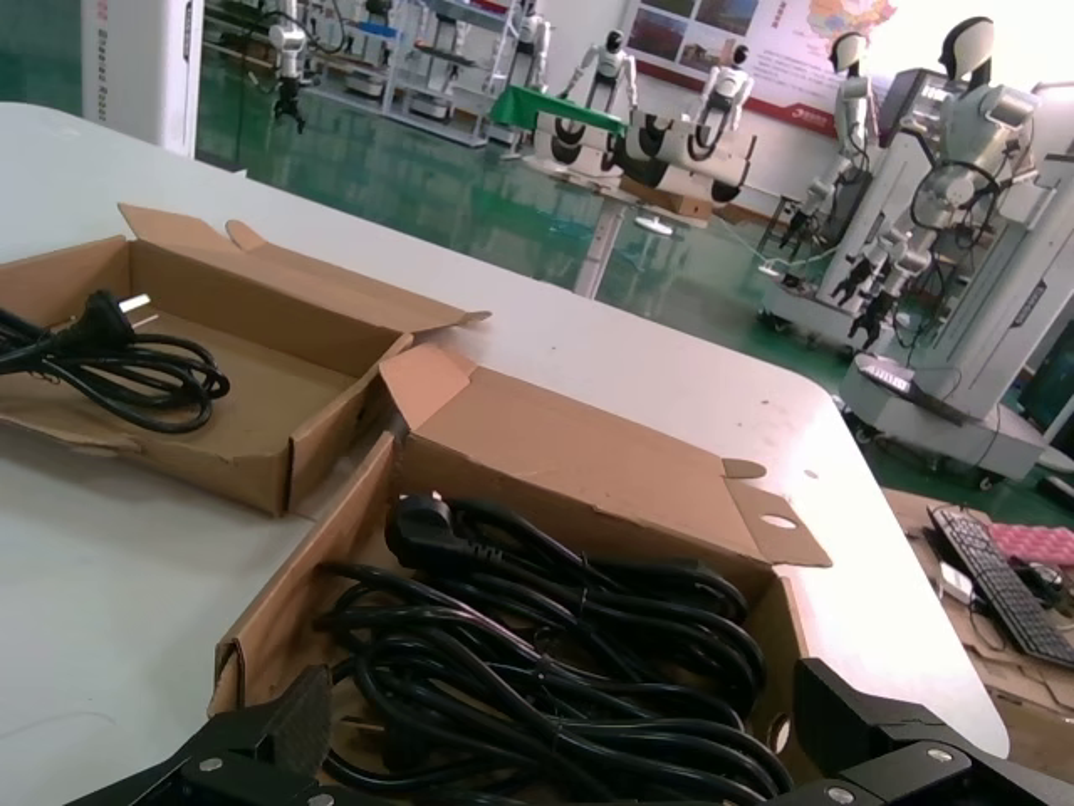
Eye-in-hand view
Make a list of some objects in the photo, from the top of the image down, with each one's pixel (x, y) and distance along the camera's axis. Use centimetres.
- white humanoid robot: [287, 37]; 211.7 cm
- white humanoid robot: [529, 62]; 414.2 cm
- white humanoid robot: [615, 64]; 389.1 cm
- white humanoid robot: [725, 93]; 380.0 cm
- green cloth: [517, 106]; 385.3 cm
- white humanoid robot: [855, 118]; 238.7 cm
- metal shelf rack: [467, 123]; 438.2 cm
- white humanoid robot: [982, 126]; 178.2 cm
- black power cable: [992, 187]; 181.4 cm
- brown cardboard box: [698, 209]; 162.2 cm
- brown cardboard box: [299, 351]; 51.1 cm
- black power cable: [150, 382]; 41.7 cm
- brown cardboard box: [594, 481]; 42.0 cm
- black computer keyboard: [1027, 627]; 99.0 cm
- black power cable: [516, 659]; 28.0 cm
- brown cardboard box: [1034, 701]; 87.9 cm

